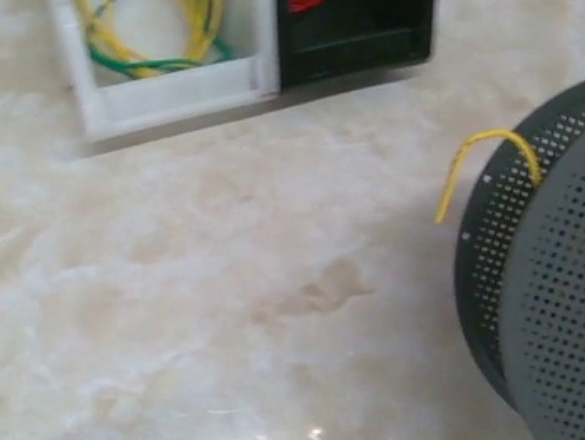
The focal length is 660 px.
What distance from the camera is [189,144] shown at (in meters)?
0.416

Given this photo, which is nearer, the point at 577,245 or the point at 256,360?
the point at 577,245

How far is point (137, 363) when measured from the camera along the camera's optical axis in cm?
35.8

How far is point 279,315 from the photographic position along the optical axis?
1.276ft

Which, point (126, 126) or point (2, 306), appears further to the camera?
point (126, 126)

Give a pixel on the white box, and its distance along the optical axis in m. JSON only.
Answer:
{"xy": [169, 92], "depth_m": 0.381}

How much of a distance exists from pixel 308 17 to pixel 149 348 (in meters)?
0.264

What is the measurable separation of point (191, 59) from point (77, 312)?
0.567 ft

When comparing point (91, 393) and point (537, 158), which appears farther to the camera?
point (91, 393)

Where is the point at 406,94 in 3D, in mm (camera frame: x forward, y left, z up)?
(476, -83, 91)

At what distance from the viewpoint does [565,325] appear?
0.266 m

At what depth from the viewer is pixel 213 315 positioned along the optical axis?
0.379 meters

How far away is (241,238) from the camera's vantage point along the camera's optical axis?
401 mm

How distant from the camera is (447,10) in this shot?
52.0cm

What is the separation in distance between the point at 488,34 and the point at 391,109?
124 mm

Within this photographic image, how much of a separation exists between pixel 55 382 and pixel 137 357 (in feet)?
0.142

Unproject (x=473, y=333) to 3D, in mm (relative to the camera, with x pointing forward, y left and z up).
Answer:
(314, -86, -54)

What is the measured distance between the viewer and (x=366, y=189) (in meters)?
0.437
